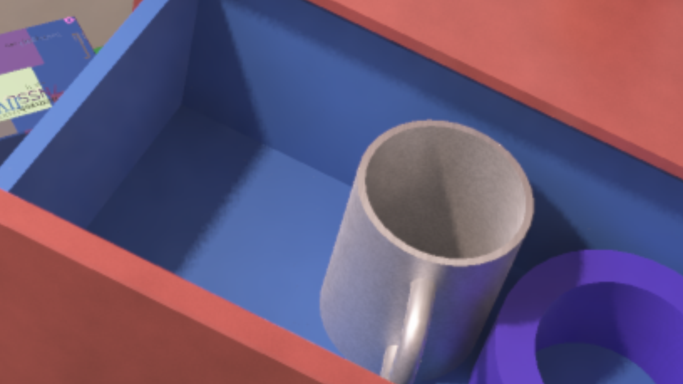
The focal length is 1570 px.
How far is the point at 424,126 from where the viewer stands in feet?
2.07

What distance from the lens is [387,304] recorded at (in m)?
0.62

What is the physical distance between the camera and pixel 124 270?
1.724ft

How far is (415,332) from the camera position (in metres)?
0.59

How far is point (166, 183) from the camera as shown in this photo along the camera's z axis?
699 millimetres

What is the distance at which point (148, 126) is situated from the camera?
69.3 centimetres

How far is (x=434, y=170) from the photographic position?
65.5cm

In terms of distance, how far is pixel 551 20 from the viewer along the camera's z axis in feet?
2.04

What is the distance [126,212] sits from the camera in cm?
68.6
